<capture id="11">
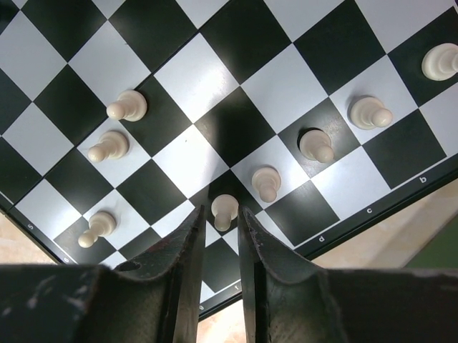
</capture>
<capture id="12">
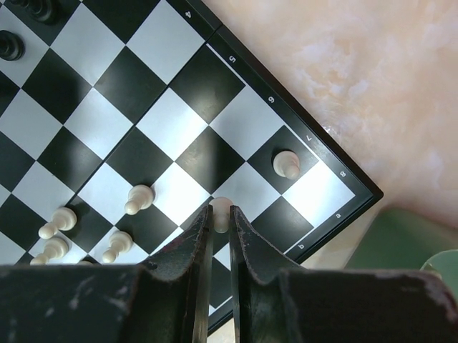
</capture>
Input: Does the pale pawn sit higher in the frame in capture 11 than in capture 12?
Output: yes
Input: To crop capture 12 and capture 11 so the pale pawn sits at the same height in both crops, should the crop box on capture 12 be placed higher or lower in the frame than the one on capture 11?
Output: lower
